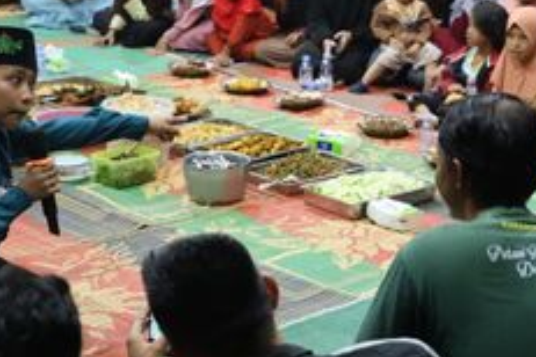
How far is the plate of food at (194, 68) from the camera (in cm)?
728.1
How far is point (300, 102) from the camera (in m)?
6.60
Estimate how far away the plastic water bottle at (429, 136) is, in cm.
604.7
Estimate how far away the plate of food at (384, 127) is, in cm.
603.1
